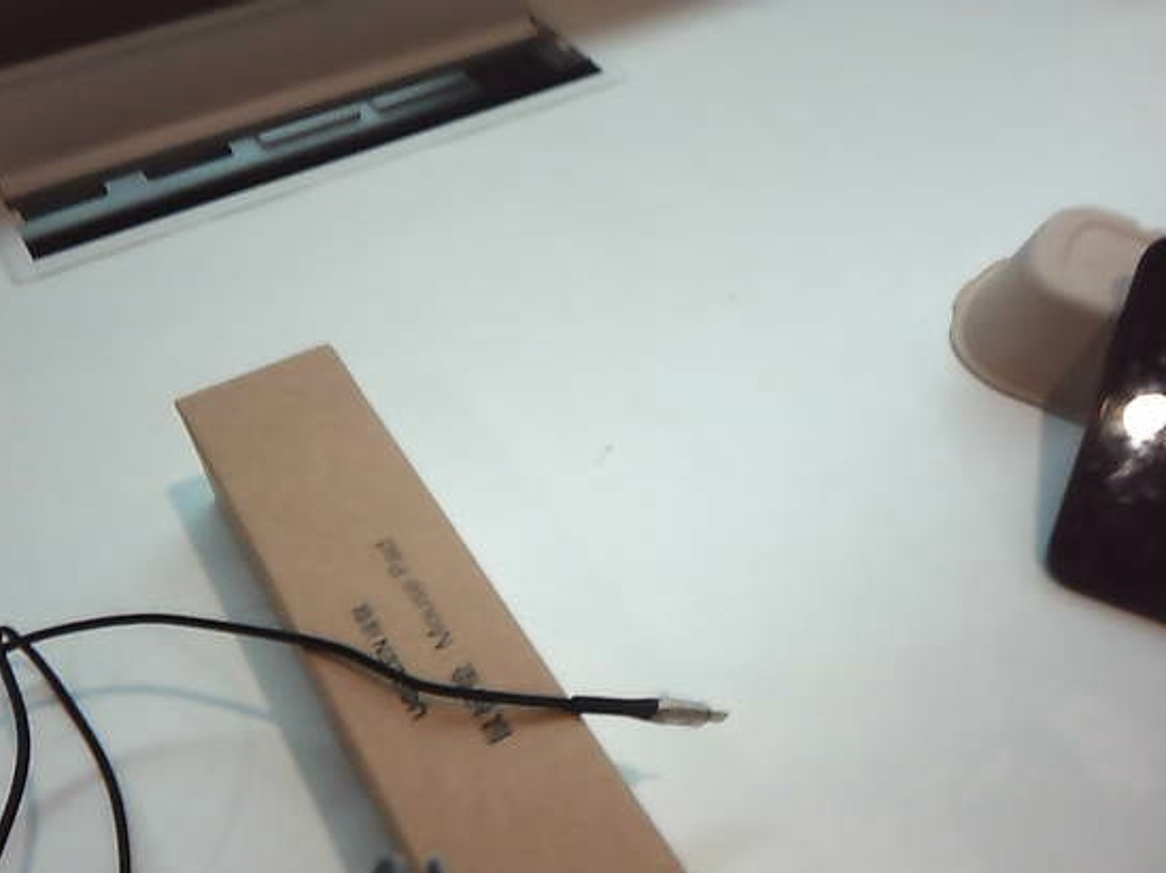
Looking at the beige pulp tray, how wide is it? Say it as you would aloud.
Seven centimetres

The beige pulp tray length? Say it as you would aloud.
Ten centimetres

